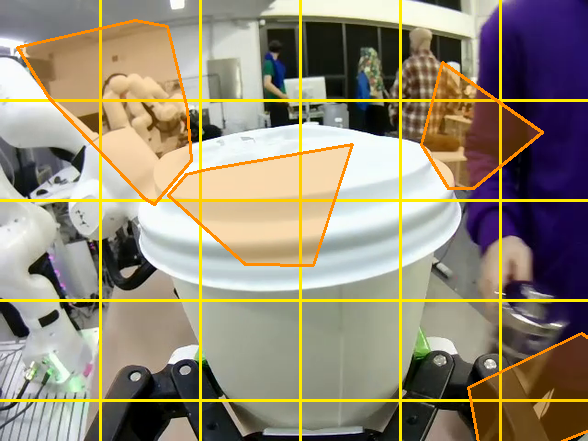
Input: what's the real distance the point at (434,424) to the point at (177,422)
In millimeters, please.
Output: 382 millimetres
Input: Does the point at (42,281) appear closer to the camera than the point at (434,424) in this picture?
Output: no
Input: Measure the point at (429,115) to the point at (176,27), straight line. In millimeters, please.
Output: 5149 millimetres
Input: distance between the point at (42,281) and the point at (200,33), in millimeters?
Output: 6086 millimetres
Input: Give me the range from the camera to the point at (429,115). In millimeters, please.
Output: 2240 millimetres
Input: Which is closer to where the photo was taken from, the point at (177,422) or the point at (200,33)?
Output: the point at (177,422)
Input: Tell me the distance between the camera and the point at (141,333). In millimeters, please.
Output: 612 millimetres
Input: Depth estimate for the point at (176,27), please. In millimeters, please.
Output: 5121 millimetres
